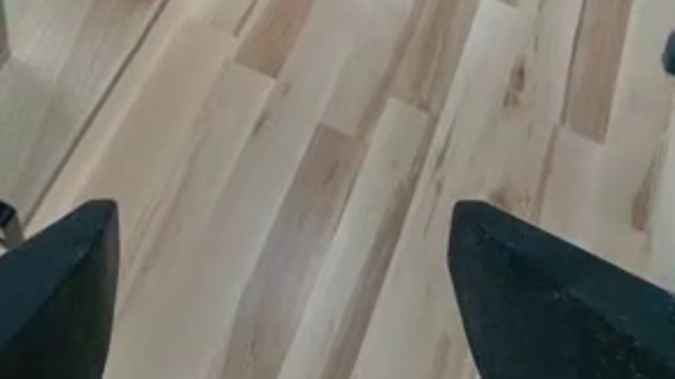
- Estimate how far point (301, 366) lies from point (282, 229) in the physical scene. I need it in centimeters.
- 9.6cm.
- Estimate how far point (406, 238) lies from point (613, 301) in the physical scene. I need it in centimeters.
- 49.7cm.
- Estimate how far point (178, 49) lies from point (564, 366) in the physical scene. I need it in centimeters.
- 54.2cm.
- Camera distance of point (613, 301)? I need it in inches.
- 3.2in.
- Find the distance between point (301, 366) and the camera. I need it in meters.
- 0.519m.
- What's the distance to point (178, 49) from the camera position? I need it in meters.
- 0.588m.
